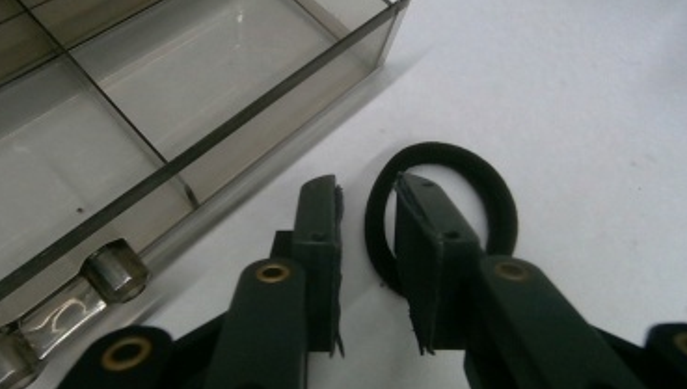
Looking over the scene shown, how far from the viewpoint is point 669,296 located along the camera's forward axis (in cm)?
12.3

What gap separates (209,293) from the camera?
0.337ft

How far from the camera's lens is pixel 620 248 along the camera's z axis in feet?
0.416

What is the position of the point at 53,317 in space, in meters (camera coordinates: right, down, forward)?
(-0.059, 0.025, 0.080)

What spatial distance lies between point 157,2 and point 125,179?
0.066 m

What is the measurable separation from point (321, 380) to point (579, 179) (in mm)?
102

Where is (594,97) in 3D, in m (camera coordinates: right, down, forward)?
(0.090, -0.035, 0.148)

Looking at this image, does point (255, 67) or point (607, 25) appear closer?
point (255, 67)

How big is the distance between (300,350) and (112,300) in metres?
0.054

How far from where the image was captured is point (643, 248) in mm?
128

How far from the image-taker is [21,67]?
11.4 cm

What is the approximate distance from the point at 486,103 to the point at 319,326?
101mm

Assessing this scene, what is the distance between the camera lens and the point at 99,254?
8.3 centimetres

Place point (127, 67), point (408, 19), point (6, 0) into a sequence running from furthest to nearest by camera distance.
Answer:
point (408, 19) > point (127, 67) > point (6, 0)

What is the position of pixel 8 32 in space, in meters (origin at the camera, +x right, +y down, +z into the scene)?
(-0.092, -0.045, 0.105)

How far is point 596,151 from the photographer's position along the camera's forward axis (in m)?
0.139

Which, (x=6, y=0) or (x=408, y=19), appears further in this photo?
(x=408, y=19)

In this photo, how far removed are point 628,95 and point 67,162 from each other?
0.616 ft

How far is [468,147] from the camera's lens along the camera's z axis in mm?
132

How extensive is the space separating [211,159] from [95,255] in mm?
32

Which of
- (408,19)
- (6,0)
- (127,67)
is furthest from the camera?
(408,19)

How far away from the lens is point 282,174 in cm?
11.8

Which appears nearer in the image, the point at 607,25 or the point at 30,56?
the point at 30,56
